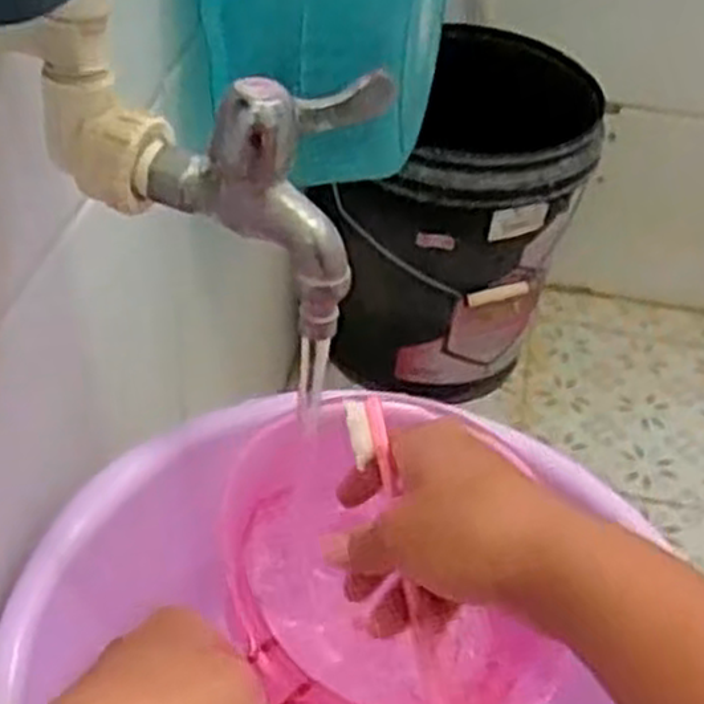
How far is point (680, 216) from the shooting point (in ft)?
4.571

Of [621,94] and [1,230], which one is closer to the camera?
[1,230]

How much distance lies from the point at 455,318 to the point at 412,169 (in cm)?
21.4

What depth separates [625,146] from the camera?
4.445 feet

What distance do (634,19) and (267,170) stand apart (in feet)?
3.361

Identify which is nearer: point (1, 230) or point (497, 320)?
point (1, 230)

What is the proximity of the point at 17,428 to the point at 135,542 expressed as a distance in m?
0.094

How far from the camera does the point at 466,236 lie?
3.589 feet

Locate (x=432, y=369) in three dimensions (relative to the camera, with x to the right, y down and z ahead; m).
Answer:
(0.099, 0.022, 1.240)

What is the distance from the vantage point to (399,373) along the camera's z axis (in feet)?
4.102

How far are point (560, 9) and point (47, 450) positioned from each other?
0.975 metres

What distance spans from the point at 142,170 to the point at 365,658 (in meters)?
0.273

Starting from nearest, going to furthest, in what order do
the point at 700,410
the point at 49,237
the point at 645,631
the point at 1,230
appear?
the point at 645,631 < the point at 1,230 < the point at 49,237 < the point at 700,410

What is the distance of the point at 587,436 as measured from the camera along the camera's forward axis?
1.257 m

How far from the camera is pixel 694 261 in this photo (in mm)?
1432

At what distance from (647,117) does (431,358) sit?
43.1cm

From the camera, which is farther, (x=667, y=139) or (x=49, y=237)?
(x=667, y=139)

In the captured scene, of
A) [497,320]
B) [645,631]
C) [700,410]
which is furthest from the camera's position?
[700,410]

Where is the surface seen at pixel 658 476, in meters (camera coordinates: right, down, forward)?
(0.366, 0.150, 1.218)

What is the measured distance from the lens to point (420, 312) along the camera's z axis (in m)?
1.176

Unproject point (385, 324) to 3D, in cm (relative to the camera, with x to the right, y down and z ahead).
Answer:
(3.9, -3.3, 120.0)

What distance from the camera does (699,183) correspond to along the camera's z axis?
1363mm

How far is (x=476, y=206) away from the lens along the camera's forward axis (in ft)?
3.470
